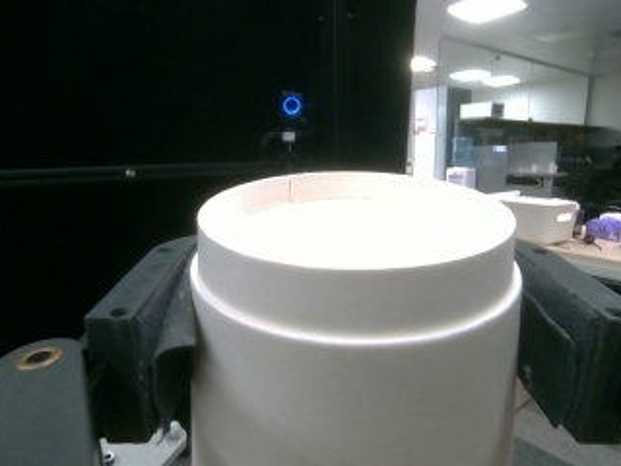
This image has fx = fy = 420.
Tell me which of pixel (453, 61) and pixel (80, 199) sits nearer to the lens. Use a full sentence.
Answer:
Measured from the camera, the closer of pixel (453, 61) and pixel (80, 199) is pixel (80, 199).
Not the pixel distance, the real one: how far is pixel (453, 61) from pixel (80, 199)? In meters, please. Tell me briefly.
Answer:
The distance from pixel (453, 61) to pixel (80, 199) is 4.500 metres.
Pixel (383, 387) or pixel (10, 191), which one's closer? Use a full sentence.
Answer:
When pixel (10, 191) and pixel (383, 387) are compared by distance to the camera, the closer is pixel (383, 387).
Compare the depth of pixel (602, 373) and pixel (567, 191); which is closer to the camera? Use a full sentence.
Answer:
Between pixel (602, 373) and pixel (567, 191), the one that comes first in depth is pixel (602, 373).
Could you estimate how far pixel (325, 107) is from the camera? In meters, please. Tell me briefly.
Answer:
Looking through the camera, pixel (325, 107) is about 1.456 metres away.
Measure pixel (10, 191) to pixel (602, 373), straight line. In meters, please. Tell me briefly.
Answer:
The 3D distance between pixel (10, 191) and pixel (602, 373) comes to 1.185 metres.
